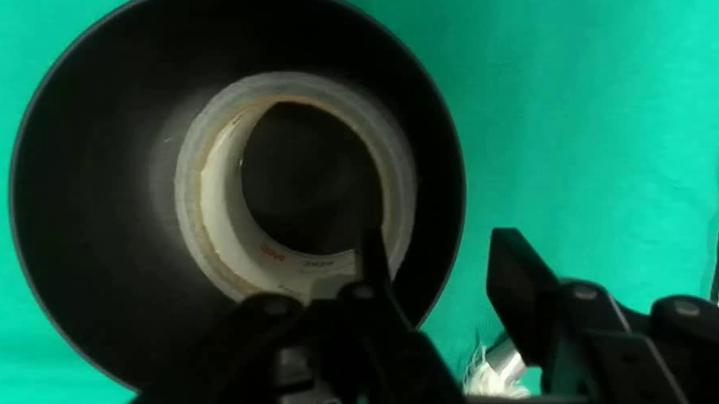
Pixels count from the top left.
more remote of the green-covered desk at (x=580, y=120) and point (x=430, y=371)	the green-covered desk at (x=580, y=120)
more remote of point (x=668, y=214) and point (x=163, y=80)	point (x=668, y=214)
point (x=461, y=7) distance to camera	283 mm
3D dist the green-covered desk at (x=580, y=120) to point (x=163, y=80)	207 mm
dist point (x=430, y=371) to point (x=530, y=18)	240 mm
